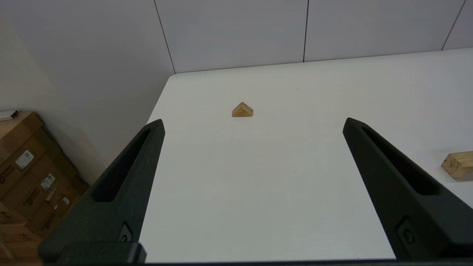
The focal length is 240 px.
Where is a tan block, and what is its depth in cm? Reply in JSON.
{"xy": [458, 165], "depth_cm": 35.5}
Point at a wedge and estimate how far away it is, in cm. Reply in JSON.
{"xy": [242, 110], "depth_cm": 53.7}
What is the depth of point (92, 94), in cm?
80.9
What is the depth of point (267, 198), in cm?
37.3
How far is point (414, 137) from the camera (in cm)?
44.8
